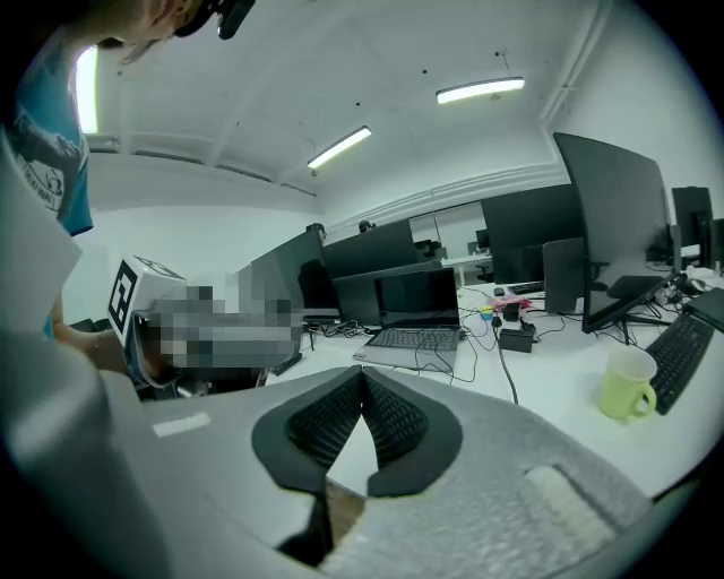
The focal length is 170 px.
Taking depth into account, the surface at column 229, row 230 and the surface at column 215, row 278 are 82.6 cm apart.
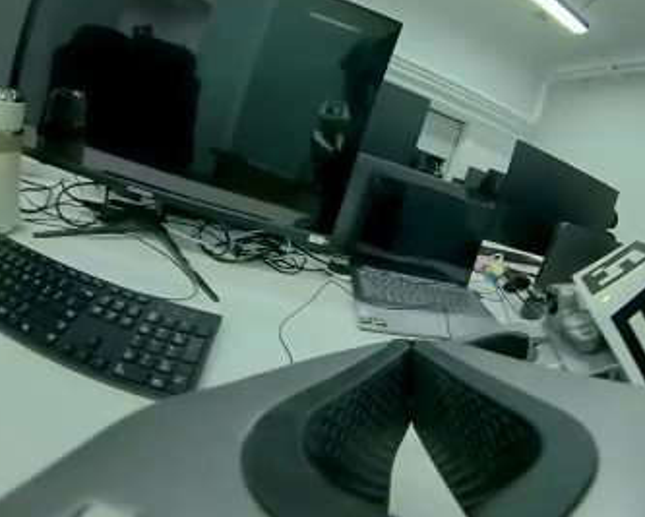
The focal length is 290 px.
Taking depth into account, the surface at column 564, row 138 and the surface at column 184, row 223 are 379.9 cm apart.
